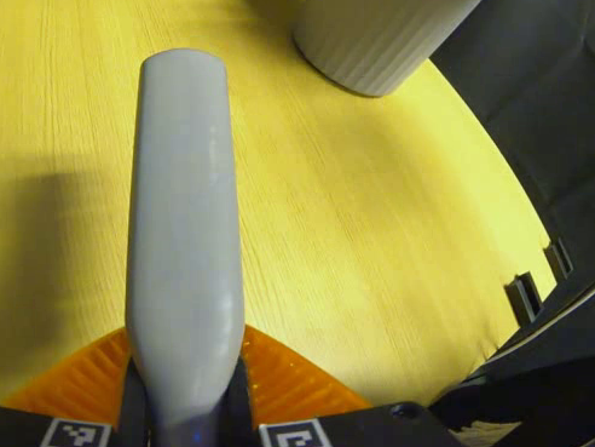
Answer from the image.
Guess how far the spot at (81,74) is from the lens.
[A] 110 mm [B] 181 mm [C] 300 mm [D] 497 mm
[C]
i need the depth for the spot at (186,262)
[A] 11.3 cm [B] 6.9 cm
[A]
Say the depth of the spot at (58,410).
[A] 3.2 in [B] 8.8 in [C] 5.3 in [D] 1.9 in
[A]
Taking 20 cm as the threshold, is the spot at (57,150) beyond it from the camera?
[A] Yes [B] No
[A]
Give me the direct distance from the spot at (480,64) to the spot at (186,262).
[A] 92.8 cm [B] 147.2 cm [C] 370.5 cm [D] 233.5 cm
[A]
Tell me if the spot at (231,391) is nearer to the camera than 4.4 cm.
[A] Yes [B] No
[B]
